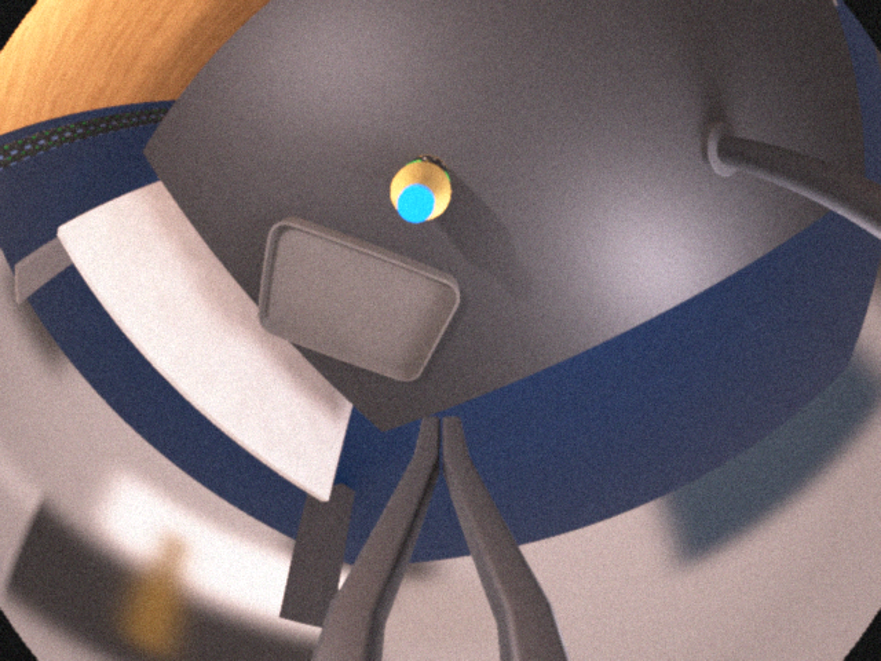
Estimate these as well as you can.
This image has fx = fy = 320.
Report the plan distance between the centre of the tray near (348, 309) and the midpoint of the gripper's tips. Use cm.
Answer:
approx. 20.5 centimeters
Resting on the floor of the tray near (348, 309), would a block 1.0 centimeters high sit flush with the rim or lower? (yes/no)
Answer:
yes
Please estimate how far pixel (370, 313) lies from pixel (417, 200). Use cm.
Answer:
approx. 29.5 centimeters
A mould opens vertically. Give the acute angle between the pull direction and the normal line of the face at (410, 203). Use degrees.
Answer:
approx. 0°
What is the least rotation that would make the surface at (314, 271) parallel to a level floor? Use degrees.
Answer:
approx. 0°
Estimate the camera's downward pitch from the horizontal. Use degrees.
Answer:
approx. 55°
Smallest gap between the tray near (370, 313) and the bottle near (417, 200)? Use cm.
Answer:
approx. 9.3 centimeters
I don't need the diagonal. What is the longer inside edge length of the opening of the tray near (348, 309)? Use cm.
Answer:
approx. 29.3 centimeters
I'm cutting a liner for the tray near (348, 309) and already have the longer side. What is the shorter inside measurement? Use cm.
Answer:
approx. 20.1 centimeters
